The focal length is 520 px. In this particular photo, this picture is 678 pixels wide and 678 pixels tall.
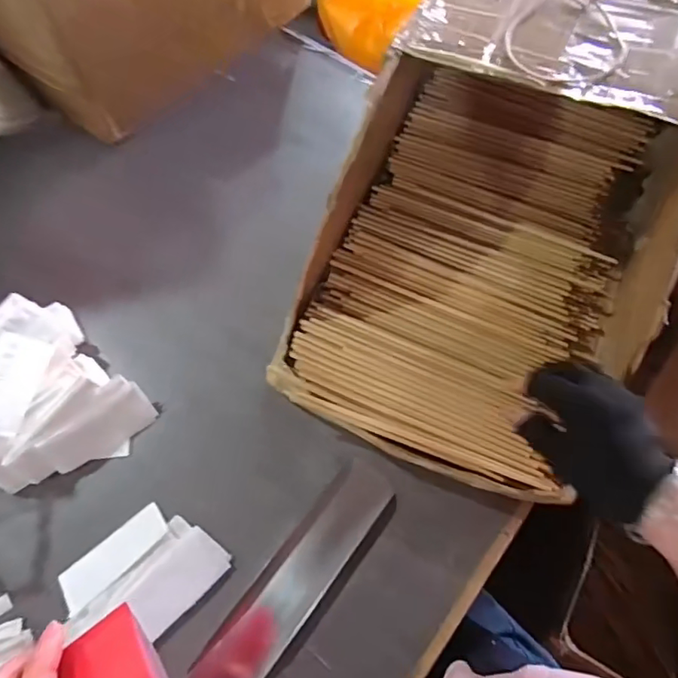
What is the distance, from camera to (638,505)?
0.35 m

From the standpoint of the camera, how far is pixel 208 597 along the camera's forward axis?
0.46m

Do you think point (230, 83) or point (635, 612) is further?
point (635, 612)

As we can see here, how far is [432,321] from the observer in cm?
53.2

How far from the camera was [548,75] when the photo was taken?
0.44 m

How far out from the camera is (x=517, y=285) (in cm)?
53.7

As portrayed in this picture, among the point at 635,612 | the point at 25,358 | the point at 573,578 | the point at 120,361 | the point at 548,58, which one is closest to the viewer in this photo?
the point at 548,58

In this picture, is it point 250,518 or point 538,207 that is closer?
point 250,518

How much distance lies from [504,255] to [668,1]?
28.7 centimetres

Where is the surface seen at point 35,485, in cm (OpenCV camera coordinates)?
(-28.3, 13.8, 51.5)

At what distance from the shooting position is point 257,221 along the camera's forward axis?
24.56 inches

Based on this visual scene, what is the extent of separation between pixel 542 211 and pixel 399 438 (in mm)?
317

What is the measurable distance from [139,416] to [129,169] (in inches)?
13.93

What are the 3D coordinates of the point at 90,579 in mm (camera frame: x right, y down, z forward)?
(-211, 205, 466)

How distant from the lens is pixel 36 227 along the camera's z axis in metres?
0.69

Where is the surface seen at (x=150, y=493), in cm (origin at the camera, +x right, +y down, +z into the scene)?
(-17.4, 14.4, 50.4)

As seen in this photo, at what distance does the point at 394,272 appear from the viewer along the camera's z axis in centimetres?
55.6

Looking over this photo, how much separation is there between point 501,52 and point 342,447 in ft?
1.30

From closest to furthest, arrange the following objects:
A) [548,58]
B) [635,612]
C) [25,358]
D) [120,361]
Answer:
[548,58] → [25,358] → [120,361] → [635,612]

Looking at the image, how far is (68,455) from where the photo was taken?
50.8 cm

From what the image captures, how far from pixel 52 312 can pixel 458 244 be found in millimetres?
440

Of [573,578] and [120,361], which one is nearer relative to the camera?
[120,361]

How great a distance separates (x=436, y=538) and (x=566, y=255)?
0.33m
